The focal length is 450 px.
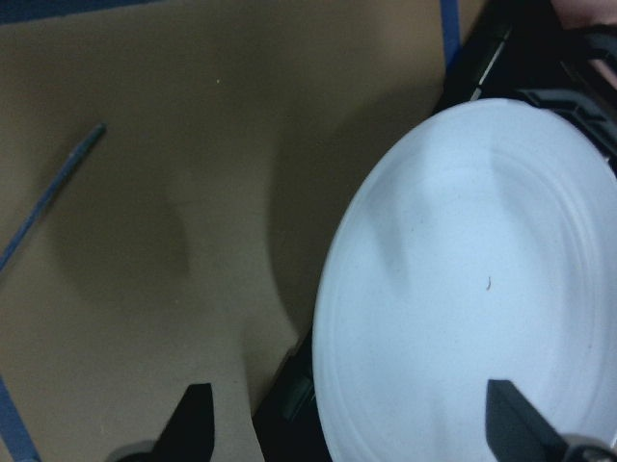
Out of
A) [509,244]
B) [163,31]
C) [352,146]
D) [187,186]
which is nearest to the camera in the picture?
[163,31]

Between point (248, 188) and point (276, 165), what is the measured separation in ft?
0.05

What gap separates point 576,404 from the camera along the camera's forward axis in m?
0.25

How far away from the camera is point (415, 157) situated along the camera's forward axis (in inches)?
7.90

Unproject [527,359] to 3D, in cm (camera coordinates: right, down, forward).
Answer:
(12.1, 7.5, 25.9)

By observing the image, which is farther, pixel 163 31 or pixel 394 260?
pixel 394 260

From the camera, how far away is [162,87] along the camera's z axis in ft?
0.59

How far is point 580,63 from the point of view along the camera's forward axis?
0.21 meters

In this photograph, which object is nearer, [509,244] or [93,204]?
[93,204]

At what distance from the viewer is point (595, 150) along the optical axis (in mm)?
226

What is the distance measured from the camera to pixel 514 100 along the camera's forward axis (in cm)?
21.0

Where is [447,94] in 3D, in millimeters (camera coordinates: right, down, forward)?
(64, -66, 219)

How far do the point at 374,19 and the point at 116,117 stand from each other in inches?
4.66

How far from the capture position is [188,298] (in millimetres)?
207

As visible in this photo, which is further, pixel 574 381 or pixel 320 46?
pixel 574 381

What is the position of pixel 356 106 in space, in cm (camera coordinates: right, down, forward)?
(1.8, -5.8, 21.0)

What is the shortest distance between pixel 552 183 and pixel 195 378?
20.4cm

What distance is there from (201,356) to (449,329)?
0.13m

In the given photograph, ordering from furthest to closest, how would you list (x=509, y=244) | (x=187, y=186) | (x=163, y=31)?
(x=509, y=244)
(x=187, y=186)
(x=163, y=31)

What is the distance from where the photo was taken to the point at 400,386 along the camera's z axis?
22.5cm

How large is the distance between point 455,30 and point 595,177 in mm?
105

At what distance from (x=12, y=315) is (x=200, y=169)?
97mm

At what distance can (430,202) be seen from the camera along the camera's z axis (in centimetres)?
21.5
